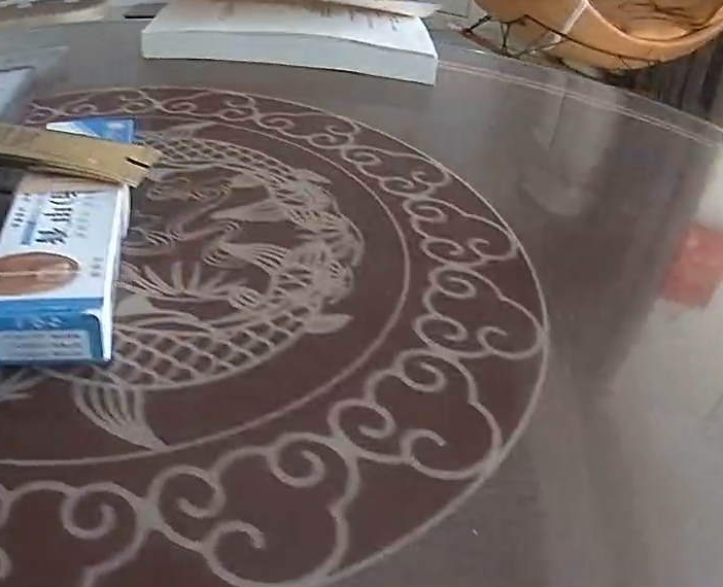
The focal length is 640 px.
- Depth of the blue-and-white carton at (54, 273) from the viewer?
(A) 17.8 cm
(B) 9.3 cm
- (A) 17.8 cm
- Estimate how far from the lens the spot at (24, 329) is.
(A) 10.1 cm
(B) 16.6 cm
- (B) 16.6 cm
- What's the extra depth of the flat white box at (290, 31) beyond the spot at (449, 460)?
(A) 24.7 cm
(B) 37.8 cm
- (A) 24.7 cm
